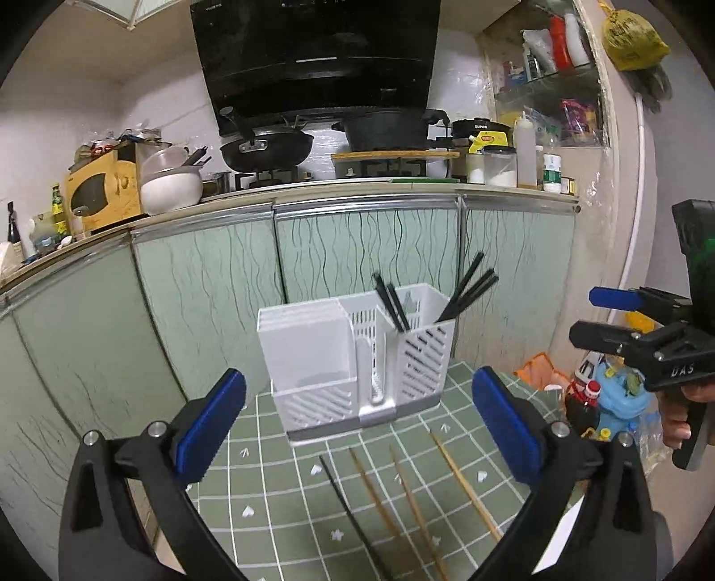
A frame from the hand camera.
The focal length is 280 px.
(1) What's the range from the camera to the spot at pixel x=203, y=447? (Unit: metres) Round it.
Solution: The camera is 0.07 metres from the spot at pixel x=203, y=447.
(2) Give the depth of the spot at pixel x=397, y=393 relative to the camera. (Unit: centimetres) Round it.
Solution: It's roughly 35 centimetres from the lens.
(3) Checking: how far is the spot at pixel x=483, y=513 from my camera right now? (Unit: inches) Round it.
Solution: 9 inches.
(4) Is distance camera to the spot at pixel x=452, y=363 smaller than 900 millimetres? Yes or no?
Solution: yes
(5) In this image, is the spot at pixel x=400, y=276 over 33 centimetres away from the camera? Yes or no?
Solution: yes
